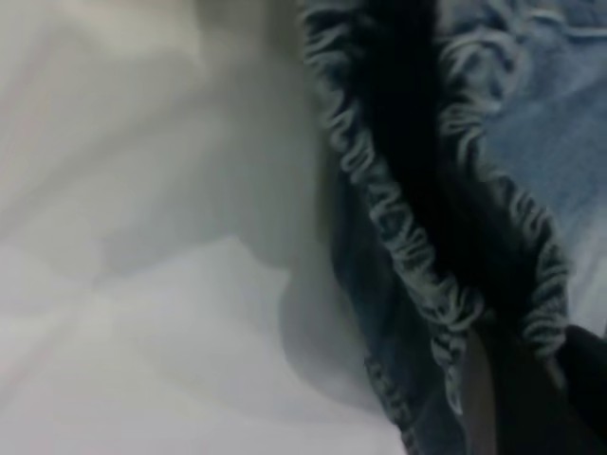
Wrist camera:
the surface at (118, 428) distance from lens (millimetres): 180
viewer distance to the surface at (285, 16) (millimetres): 146
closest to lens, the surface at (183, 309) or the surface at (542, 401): surface at (542, 401)
